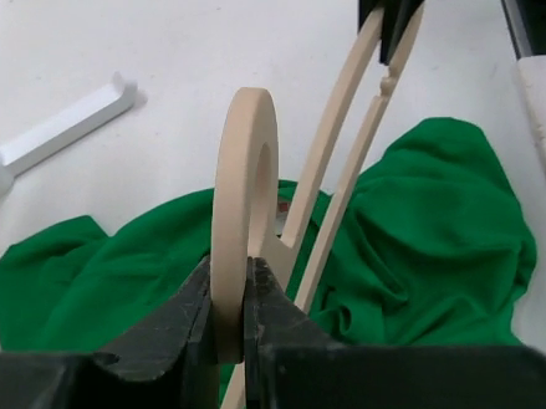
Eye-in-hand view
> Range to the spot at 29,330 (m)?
Close to 0.38 m.
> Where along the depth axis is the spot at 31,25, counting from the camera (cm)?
65 cm.
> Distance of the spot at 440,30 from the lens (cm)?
Roughly 51 cm.
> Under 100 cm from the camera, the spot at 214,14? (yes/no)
Yes.
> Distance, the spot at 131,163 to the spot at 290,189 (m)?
Roughly 0.19 m in a straight line.
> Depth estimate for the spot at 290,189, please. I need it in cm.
39 cm or so.
